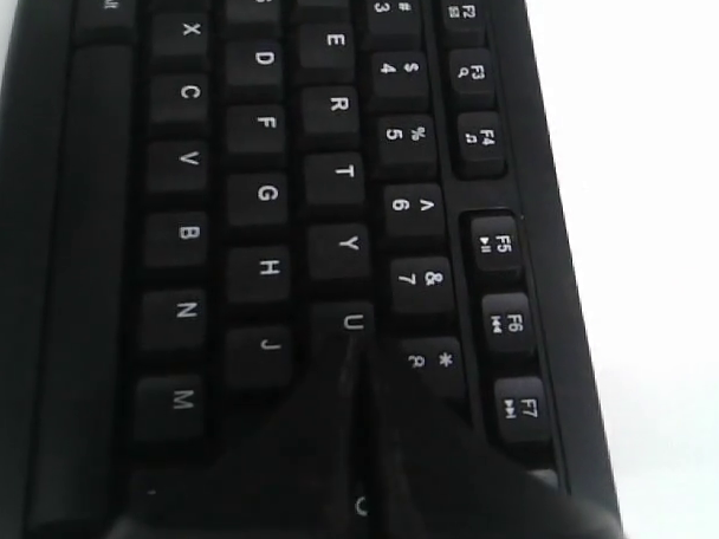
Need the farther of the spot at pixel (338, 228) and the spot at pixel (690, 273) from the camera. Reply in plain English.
Out of the spot at pixel (338, 228) and the spot at pixel (690, 273), the one further from the camera is the spot at pixel (690, 273).
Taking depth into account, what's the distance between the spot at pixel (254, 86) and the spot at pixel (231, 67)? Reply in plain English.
distance from the spot at pixel (254, 86) to the spot at pixel (231, 67) is roughly 8 mm
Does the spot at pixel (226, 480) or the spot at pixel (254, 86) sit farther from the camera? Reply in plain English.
From the camera's viewpoint, the farther of the spot at pixel (226, 480) and the spot at pixel (254, 86) is the spot at pixel (254, 86).
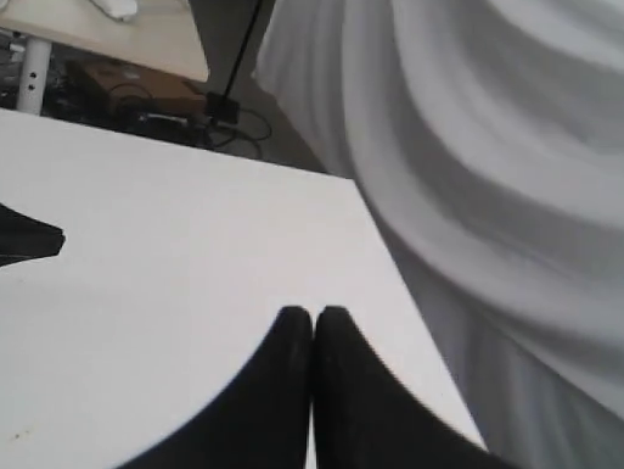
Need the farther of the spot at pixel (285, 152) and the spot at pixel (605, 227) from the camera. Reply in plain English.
Out of the spot at pixel (285, 152) and the spot at pixel (605, 227), the one further from the camera is the spot at pixel (285, 152).
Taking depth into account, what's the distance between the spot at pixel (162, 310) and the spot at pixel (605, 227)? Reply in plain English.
distance from the spot at pixel (162, 310) to the spot at pixel (605, 227) is roughly 907 mm
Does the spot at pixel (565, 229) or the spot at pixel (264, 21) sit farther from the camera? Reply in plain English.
From the camera's viewpoint, the farther of the spot at pixel (565, 229) and the spot at pixel (264, 21) is the spot at pixel (264, 21).
